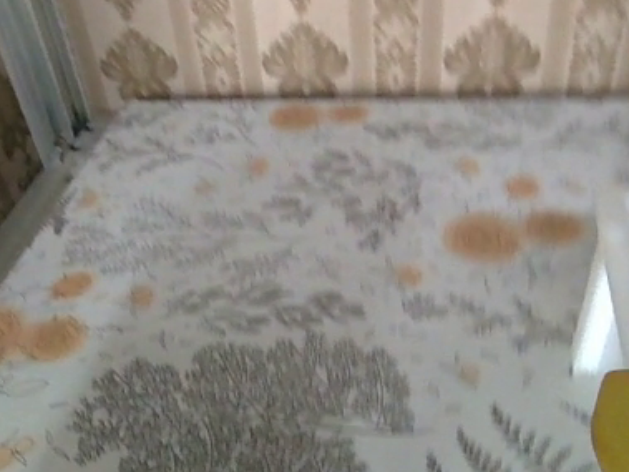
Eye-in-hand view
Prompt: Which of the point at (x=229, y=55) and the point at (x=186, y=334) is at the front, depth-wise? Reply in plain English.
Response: The point at (x=229, y=55) and the point at (x=186, y=334) differ in depth, and the closer of them is the point at (x=186, y=334).

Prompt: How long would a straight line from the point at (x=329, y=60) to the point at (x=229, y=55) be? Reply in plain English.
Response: The actual distance between the point at (x=329, y=60) and the point at (x=229, y=55) is close to 3.2 inches.

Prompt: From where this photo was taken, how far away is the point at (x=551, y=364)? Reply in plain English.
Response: The point at (x=551, y=364) appears at a camera distance of 12.3 inches.

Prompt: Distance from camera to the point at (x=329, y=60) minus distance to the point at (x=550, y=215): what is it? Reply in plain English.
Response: Relative to the point at (x=550, y=215), the point at (x=329, y=60) is further back by 4.5 inches.

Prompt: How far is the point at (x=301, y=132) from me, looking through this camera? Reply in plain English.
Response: The camera is separated from the point at (x=301, y=132) by 18.7 inches.

